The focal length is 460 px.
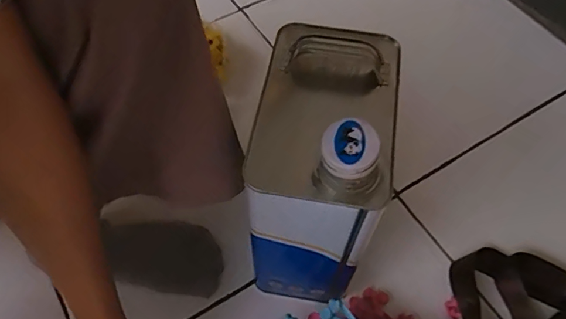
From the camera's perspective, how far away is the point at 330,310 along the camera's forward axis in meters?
0.436

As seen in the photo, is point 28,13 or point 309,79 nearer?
point 28,13

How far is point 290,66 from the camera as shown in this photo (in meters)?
0.386

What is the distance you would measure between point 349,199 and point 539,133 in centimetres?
47.1

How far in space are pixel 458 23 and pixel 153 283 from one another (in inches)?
26.55

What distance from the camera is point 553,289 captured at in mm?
517

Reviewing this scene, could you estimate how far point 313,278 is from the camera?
0.510 meters

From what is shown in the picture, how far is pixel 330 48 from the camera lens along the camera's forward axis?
37.3cm

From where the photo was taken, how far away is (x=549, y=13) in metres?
0.721

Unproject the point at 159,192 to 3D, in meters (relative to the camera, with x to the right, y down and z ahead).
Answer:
(-0.106, 0.028, 0.396)

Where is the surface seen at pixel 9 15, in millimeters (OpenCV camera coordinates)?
(-143, -75, 242)

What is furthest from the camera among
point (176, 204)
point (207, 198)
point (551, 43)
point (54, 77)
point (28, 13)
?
point (551, 43)

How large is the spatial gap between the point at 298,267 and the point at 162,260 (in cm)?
15.8

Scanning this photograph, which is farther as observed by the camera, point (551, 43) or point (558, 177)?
point (551, 43)

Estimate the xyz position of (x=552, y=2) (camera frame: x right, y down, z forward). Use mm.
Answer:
(417, -243, 714)

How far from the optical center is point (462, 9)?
826 millimetres

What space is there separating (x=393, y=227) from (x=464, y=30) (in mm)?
441

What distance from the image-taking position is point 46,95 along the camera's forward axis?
0.270 meters

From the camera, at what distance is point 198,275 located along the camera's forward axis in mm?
524

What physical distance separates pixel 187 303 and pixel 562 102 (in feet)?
1.879

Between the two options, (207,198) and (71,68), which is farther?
(207,198)

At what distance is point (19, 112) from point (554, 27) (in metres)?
0.758

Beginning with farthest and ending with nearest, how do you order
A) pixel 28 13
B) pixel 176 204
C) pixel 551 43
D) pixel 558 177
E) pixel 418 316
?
pixel 551 43 → pixel 558 177 → pixel 176 204 → pixel 418 316 → pixel 28 13
